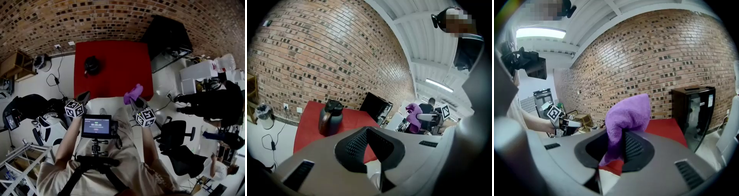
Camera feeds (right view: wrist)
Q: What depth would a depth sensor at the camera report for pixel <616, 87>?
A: Roughly 102.5 cm from the viewpoint.
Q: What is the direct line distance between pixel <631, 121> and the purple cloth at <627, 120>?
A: Looks like 0.8 cm.
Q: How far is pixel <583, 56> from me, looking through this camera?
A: Looks like 126.3 cm.
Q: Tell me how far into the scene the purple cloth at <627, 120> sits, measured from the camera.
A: Its depth is about 9.1 cm.
